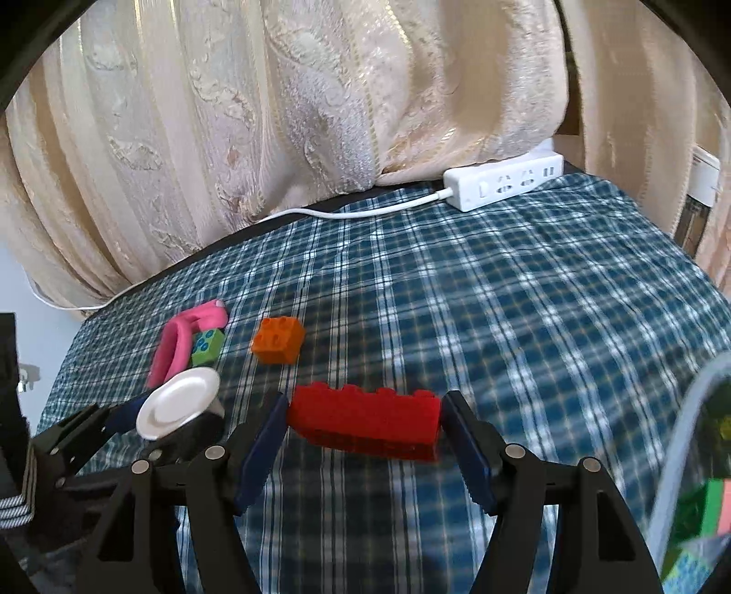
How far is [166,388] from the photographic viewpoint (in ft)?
0.489

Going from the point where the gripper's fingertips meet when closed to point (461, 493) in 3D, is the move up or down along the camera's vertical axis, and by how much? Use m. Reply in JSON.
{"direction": "down", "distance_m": 0.048}

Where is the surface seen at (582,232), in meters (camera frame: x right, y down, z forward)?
(0.216, -0.090, 0.212)

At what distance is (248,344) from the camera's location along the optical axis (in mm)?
229

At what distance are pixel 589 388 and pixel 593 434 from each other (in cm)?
2.9

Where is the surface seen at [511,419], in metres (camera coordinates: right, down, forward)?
(0.078, 0.053, 0.132)

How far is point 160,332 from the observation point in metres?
0.293

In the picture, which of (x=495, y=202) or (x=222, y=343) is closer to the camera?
(x=222, y=343)

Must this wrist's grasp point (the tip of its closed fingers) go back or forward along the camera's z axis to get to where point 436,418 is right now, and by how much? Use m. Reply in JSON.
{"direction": "back", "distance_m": 0.032}

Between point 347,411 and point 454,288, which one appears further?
point 454,288

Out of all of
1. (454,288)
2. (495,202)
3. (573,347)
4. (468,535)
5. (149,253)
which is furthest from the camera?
(149,253)

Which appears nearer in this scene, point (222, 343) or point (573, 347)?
point (573, 347)

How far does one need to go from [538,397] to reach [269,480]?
0.164 m

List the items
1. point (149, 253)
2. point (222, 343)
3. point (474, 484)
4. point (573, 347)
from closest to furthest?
point (474, 484) < point (573, 347) < point (222, 343) < point (149, 253)

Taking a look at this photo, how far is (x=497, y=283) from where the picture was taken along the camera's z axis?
0.200 metres

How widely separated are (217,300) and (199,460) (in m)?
0.240

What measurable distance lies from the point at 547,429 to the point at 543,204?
0.843 feet

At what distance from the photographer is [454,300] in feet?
0.660

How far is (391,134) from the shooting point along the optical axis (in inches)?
11.20

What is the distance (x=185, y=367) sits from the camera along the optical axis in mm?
213

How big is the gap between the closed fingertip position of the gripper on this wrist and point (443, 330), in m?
0.082

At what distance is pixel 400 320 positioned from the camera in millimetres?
202

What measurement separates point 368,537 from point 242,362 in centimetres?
16.6

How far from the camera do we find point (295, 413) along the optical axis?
0.357 feet

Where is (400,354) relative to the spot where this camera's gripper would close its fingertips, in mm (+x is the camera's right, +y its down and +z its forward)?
(20, -15, 53)

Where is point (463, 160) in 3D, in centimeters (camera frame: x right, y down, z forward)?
(10.4, -17.5, 25.7)

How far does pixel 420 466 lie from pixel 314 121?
32.3cm
